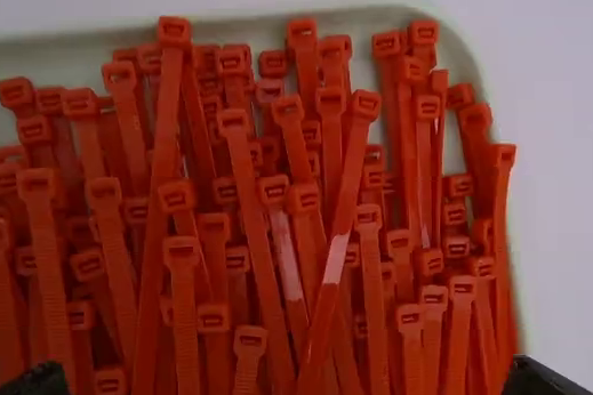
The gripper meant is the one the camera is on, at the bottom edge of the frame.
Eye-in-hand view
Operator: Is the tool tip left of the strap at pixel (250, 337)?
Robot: No
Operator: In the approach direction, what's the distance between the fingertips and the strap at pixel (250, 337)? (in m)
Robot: It's 0.032 m.
